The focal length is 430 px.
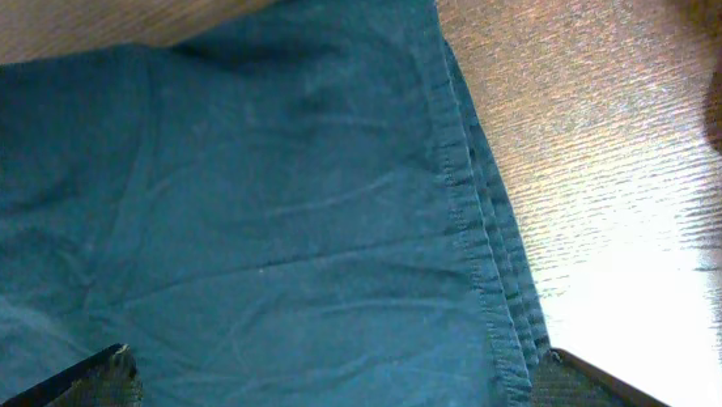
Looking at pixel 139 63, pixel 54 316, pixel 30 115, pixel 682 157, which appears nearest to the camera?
pixel 682 157

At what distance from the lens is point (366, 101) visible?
0.656 feet

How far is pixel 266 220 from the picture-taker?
0.749 ft

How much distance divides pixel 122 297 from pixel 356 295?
0.500 feet

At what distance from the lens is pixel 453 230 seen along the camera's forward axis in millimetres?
210

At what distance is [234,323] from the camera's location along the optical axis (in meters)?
0.249

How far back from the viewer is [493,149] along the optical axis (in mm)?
200

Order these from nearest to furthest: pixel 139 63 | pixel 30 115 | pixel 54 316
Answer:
pixel 139 63
pixel 30 115
pixel 54 316

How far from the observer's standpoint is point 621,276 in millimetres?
203

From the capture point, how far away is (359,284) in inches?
8.93

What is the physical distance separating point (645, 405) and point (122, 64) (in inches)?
10.03

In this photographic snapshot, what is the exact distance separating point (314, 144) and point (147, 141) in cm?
9.7

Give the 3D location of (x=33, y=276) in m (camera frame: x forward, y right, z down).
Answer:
(0.270, -0.221, 0.049)

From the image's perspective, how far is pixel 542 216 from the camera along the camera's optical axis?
203 mm

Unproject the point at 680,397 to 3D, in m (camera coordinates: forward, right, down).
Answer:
(0.213, 0.156, 0.095)

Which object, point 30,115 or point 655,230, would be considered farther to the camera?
point 30,115

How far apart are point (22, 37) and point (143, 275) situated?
0.153 meters

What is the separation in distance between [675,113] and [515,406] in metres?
0.160

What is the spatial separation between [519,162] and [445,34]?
0.219ft

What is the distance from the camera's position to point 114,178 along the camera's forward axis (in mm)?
240

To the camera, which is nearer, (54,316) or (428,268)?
(428,268)

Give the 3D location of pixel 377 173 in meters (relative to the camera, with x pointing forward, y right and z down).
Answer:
(0.210, 0.008, -0.015)
